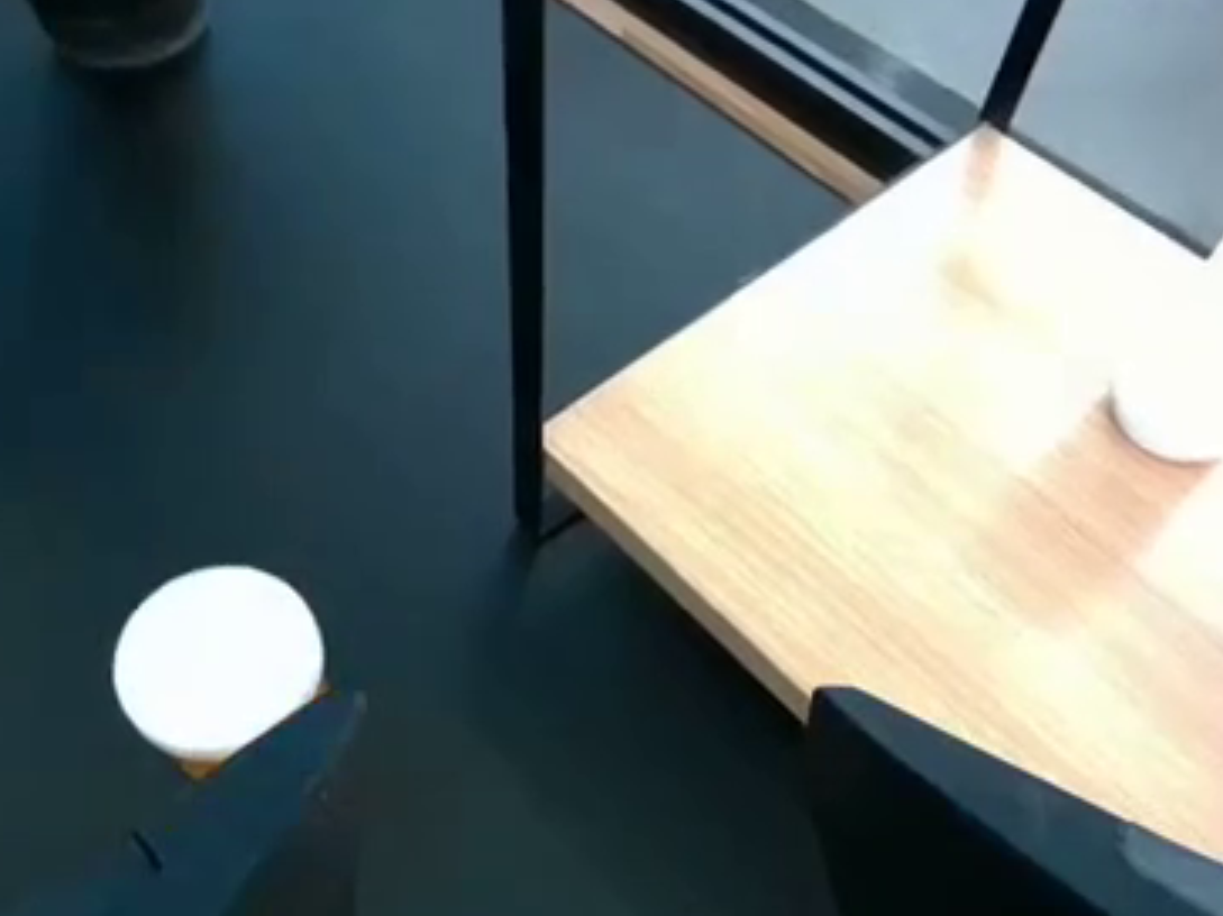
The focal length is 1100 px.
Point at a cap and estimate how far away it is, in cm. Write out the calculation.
Location: (220, 638)
Opposite edges: (128, 718), (302, 597)
Span in the image = √((302 - 128)² + (718 - 597)²) = 212 px
Real span ≈ 4.5 cm
Depth = focal length × real span / span in the image = 1100 × 4.5 / 212 = 23.3 cm
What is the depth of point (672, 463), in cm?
29.1
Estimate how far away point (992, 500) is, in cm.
28.4
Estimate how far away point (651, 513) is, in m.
0.284
